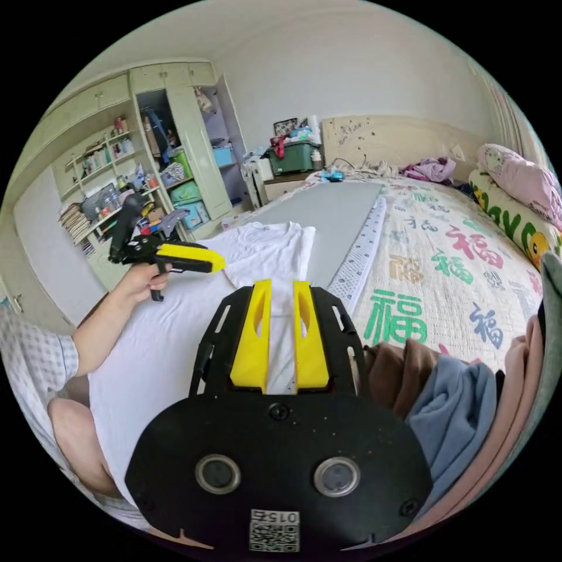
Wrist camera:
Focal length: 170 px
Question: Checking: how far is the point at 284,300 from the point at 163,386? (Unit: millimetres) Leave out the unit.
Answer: 251

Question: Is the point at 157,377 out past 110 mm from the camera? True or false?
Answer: True.

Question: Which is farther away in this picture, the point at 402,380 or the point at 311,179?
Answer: point at 311,179

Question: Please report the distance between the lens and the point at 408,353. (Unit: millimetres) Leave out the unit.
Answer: 117

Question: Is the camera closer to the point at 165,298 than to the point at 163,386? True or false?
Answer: False.

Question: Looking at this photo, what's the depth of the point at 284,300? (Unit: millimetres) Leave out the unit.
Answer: 284

